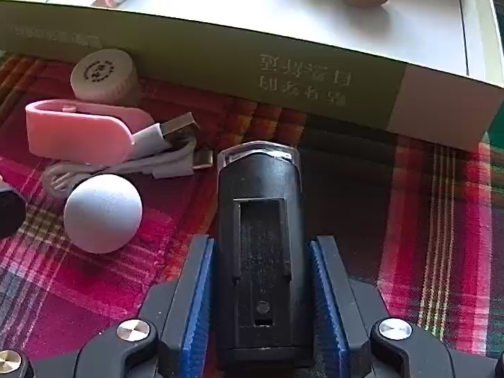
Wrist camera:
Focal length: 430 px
Along the camera's viewing axis, the black cylinder is 10.8 cm out.
A gripper closing on the black cylinder needs an opening of about 2.3 cm.
Between the black cylinder at pixel (x=262, y=252) and the white ball at pixel (x=103, y=203), the distance is 4.9 cm.
